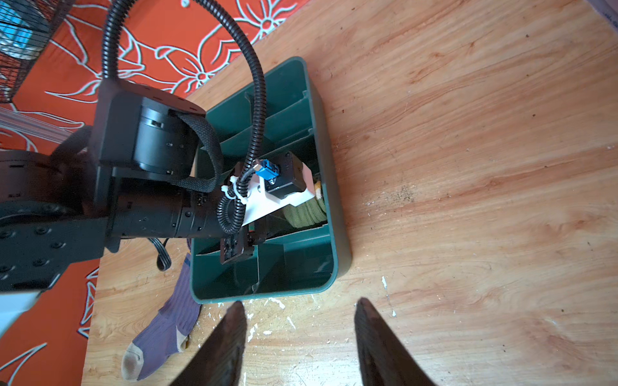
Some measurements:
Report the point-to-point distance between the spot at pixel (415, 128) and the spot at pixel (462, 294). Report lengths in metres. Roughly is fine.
0.19 m
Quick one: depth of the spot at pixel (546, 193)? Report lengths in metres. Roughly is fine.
0.22 m
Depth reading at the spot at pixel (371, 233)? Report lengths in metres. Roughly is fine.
0.29 m
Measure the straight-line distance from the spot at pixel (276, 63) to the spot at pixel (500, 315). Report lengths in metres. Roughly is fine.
0.51 m
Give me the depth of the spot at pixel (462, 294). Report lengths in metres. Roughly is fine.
0.23 m
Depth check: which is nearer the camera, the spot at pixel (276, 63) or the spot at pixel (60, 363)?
the spot at pixel (276, 63)
